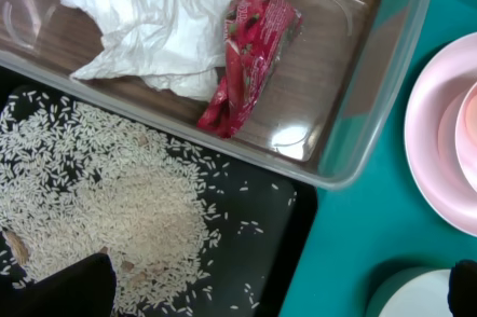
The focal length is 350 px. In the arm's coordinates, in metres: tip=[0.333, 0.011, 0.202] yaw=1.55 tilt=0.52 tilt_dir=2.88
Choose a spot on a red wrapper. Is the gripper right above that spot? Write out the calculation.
Red wrapper: at (251, 57)
Where the gripper would land: (249, 199)
Offset right in the picture ≈ -0.002 m
Offset up in the picture ≈ 0.105 m
Picture right, in the arm's axes = (cos(yaw), sin(yaw)) = (cos(1.55), sin(1.55)) = (0.021, 1.000)
Picture up, in the arm's axes = (-sin(yaw), cos(yaw)) = (-1.000, 0.021)
Move = offset right × picture right + offset up × picture up = -0.002 × (0.021, 1.000) + 0.105 × (-1.000, 0.021) = (-0.105, 0.000) m
New position = tip + move = (0.333, 0.011) + (-0.105, 0.000) = (0.228, 0.011) m
Length of the move = √((-0.105)² + 0.000²) = 0.105 m
Lined up (within 0.02 m)? 0.105 ≥ 0.02, so no
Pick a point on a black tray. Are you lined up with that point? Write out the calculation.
Black tray: at (272, 223)
Where the gripper would land: (249, 199)
Offset right in the picture ≈ 0.020 m
Offset up in the picture ≈ -0.021 m
Picture right, in the arm's axes = (cos(yaw), sin(yaw)) = (cos(1.55), sin(1.55)) = (0.021, 1.000)
Picture up, in the arm's axes = (-sin(yaw), cos(yaw)) = (-1.000, 0.021)
Move = offset right × picture right + offset up × picture up = 0.020 × (0.021, 1.000) + (-0.021) × (-1.000, 0.021) = (0.021, 0.020) m
New position = tip + move = (0.333, 0.011) + (0.021, 0.020) = (0.354, 0.031) m
Length of the move = √(0.021² + 0.020²) = 0.029 m
Lined up (within 0.02 m)? 0.029 ≥ 0.02, so no
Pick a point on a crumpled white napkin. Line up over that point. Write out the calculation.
Crumpled white napkin: at (169, 19)
Where the gripper would land: (249, 199)
Offset right in the picture ≈ -0.063 m
Offset up in the picture ≈ 0.138 m
Picture right, in the arm's axes = (cos(yaw), sin(yaw)) = (cos(1.55), sin(1.55)) = (0.021, 1.000)
Picture up, in the arm's axes = (-sin(yaw), cos(yaw)) = (-1.000, 0.021)
Move = offset right × picture right + offset up × picture up = -0.063 × (0.021, 1.000) + 0.138 × (-1.000, 0.021) = (-0.139, -0.060) m
New position = tip + move = (0.333, 0.011) + (-0.139, -0.060) = (0.194, -0.049) m
Length of the move = √((-0.139)² + (-0.060)²) = 0.151 m
Already lined up (within 0.02 m)? 0.151 ≥ 0.02, so no
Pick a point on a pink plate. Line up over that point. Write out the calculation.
Pink plate: at (445, 160)
Where the gripper would land: (249, 199)
Offset right in the picture ≈ 0.172 m
Offset up in the picture ≈ 0.036 m
Picture right, in the arm's axes = (cos(yaw), sin(yaw)) = (cos(1.55), sin(1.55)) = (0.021, 1.000)
Picture up, in the arm's axes = (-sin(yaw), cos(yaw)) = (-1.000, 0.021)
Move = offset right × picture right + offset up × picture up = 0.172 × (0.021, 1.000) + 0.036 × (-1.000, 0.021) = (-0.032, 0.173) m
New position = tip + move = (0.333, 0.011) + (-0.032, 0.173) = (0.301, 0.184) m
Length of the move = √((-0.032)² + 0.173²) = 0.176 m
Already lined up (within 0.02 m)? 0.176 ≥ 0.02, so no
